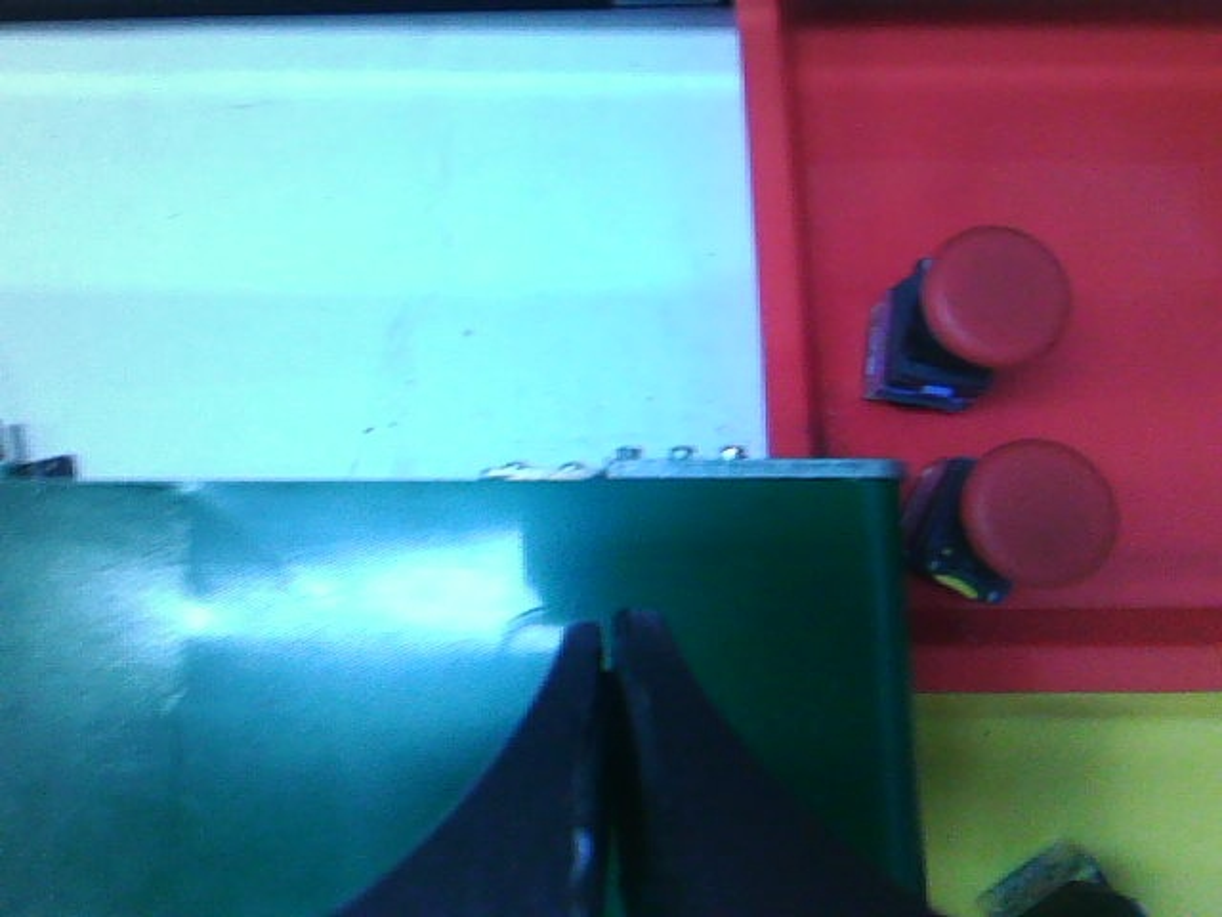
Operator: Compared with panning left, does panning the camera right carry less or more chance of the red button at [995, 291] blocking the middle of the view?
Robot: more
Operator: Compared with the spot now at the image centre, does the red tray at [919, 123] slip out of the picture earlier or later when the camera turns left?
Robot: earlier
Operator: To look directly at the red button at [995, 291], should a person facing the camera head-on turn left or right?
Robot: left
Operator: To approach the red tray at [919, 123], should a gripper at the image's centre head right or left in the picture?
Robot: right
